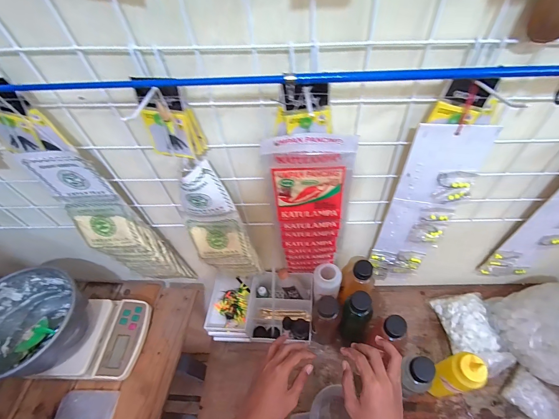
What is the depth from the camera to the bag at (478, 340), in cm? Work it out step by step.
Edge pixels: (450, 296), (495, 376)
Real size parallel to the image plane ≈ 21.5 cm
Size in pixels = √((495 - 450)² + (376 - 296)²) = 92 px
Focal length ≈ 280 px
Distance = focal length × real size / size in pixels = 280 × 21.5 / 92 = 65.4 cm
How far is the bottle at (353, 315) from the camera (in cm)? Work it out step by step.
Edge pixels: (359, 290), (348, 346)
Real size parallel to the image plane ≈ 12.4 cm
Size in pixels = √((359 - 348)² + (346 - 290)²) = 57 px
Distance = focal length × real size / size in pixels = 280 × 12.4 / 57 = 60.9 cm
